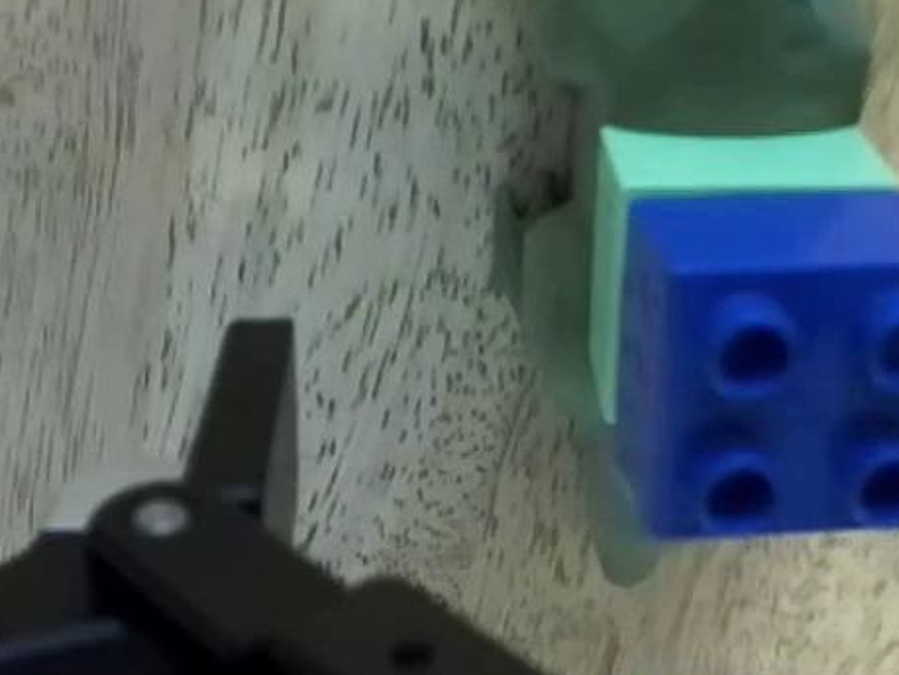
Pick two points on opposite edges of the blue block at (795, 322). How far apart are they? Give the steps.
Physical size ≈ 3.6 cm
Opposite edges: (791, 195), (802, 530)
Size in the image = √((802 - 791)² + (530 - 195)²) = 335 px
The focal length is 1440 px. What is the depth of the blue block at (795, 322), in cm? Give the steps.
Depth = focal length × physical size / size in the image = 1440 × 3.6 / 335 = 15.5 cm
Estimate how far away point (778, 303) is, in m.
0.147
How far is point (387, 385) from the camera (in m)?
0.250
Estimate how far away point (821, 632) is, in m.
0.281
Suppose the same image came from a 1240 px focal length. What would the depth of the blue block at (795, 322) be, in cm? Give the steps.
Depth = focal length × physical size / size in the image = 1240 × 3.6 / 335 = 13.3 cm
